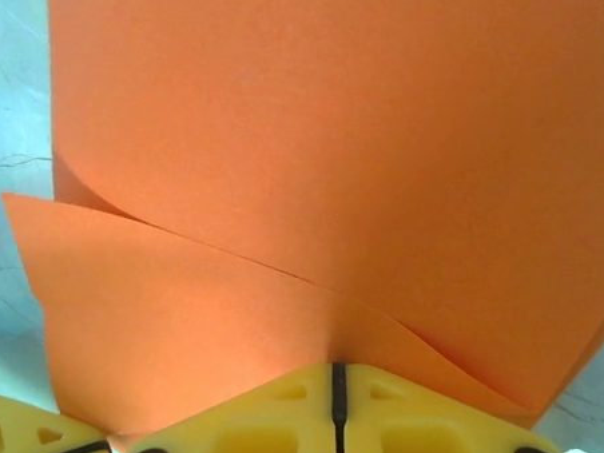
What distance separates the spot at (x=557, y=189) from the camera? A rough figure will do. 6 cm
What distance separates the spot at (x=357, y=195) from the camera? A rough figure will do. 8 cm
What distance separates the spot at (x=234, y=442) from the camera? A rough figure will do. 7 cm
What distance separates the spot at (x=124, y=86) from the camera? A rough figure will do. 9 cm
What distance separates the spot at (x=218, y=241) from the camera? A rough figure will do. 9 cm
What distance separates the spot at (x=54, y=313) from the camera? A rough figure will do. 13 cm
